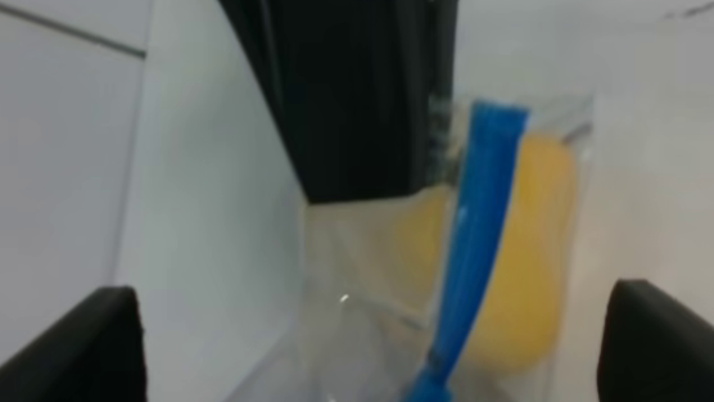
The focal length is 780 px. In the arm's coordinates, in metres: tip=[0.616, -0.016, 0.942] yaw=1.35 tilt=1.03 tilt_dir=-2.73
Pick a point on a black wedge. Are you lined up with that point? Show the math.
Black wedge: pixel (361, 30)
Going straight down, the gripper lands at: (467, 351)
Error right in the picture: about 0.010 m (measured in the arm's xy plane; from this camera angle, the point appears left of the landing spot)
Error up in the picture: about 0.047 m
Picture right, in the arm's axes = (cos(yaw), sin(yaw)) = (cos(1.35), sin(1.35)) = (0.219, 0.976)
Picture up, in the arm's axes = (-sin(yaw), cos(yaw)) = (-0.976, 0.219)
Move = error right * picture right + error up * picture up = 0.010 * (0.219, 0.976) + 0.047 * (-0.976, 0.219) = (-0.044, 0.020) m
Goal = tip + move = (0.616, -0.016) + (-0.044, 0.020) = (0.572, 0.004) m
Distance to move = sqrt((-0.044)^2 + 0.020^2) = 0.048 m
Lined up (within 0.02 m)? 0.048 >= 0.02, so no
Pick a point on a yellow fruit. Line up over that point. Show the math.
Yellow fruit: pixel (534, 249)
Going straight down, the gripper lands at: (467, 351)
Error right in the picture: about -0.056 m (measured in the arm's xy plane; from this camera angle, the point appears right of the landing spot)
Error up in the picture: about 0.047 m
Picture right, in the arm's axes = (cos(yaw), sin(yaw)) = (cos(1.35), sin(1.35)) = (0.219, 0.976)
Picture up, in the arm's axes = (-sin(yaw), cos(yaw)) = (-0.976, 0.219)
Move = error right * picture right + error up * picture up = -0.056 * (0.219, 0.976) + 0.047 * (-0.976, 0.219) = (-0.058, -0.044) m
Goal = tip + move = (0.616, -0.016) + (-0.058, -0.044) = (0.558, -0.060) m
Distance to move = sqrt((-0.058)^2 + (-0.044)^2) = 0.073 m
Lined up before moving (within 0.02 m)? 0.073 >= 0.02, so no
